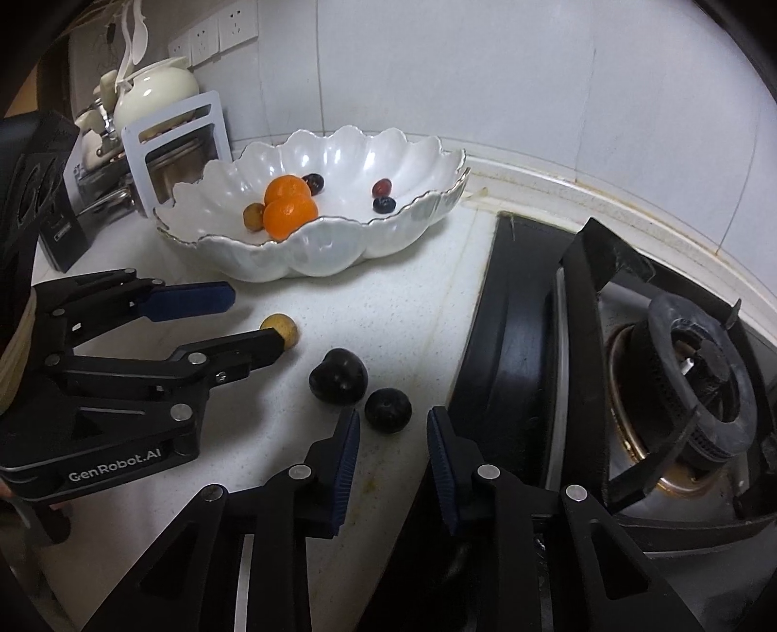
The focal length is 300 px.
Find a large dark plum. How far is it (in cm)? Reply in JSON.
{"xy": [340, 377], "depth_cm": 13.8}
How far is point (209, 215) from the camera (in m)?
0.244
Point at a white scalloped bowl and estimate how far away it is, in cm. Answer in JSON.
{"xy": [340, 243], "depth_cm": 15.7}
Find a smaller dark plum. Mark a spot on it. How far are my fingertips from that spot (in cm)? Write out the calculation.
Where the fingertips would meet: pixel (395, 417), depth ~ 12.9 cm
Smaller dark plum: pixel (387, 410), depth ~ 13.7 cm
Forward = object depth - fingertip depth = 13.7 - 12.9 = 0.8 cm
Right of the fingertips ~ -0.4 cm
Down from the fingertips ~ -0.1 cm
Total distance = sqrt(forward**2 + right**2 + down**2) = sqrt(0.8**2 + (-0.4)**2 + (-0.1)**2) = 0.9 cm
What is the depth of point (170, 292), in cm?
12.3
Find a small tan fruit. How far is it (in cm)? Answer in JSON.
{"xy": [292, 330], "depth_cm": 16.7}
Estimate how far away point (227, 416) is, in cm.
14.4
